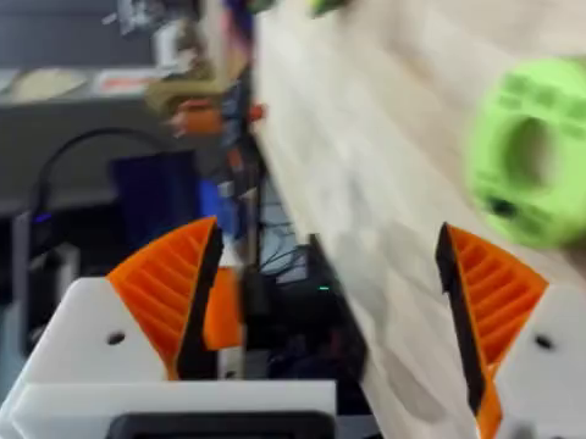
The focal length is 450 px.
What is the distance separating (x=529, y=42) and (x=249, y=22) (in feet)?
2.60

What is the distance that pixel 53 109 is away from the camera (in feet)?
8.48

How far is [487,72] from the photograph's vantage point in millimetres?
252

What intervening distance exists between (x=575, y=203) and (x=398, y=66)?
0.21 meters

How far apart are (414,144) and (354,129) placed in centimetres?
12.0

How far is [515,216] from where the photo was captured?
21.6cm

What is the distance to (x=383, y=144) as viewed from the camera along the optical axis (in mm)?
389

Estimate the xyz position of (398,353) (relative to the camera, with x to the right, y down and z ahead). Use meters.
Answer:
(0.097, 0.123, 0.406)

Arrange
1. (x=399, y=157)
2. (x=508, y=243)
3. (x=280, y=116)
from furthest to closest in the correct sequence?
(x=280, y=116)
(x=399, y=157)
(x=508, y=243)

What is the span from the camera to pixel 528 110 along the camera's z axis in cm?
20.0

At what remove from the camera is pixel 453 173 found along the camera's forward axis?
29.3cm

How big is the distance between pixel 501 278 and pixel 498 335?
0.03 metres

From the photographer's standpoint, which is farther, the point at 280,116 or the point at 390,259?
the point at 280,116

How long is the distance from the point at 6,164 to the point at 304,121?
2.44 metres

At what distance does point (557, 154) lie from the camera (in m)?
0.20

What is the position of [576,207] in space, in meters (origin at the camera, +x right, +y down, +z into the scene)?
(0.120, -0.005, 0.179)

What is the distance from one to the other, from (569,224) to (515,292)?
3.8 centimetres

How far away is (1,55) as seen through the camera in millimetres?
2882

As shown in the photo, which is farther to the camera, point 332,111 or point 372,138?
point 332,111

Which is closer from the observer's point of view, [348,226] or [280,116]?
[348,226]

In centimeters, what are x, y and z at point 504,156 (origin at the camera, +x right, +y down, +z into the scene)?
(10.8, -3.2, 22.0)

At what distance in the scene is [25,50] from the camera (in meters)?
2.92

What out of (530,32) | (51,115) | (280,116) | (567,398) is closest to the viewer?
(567,398)
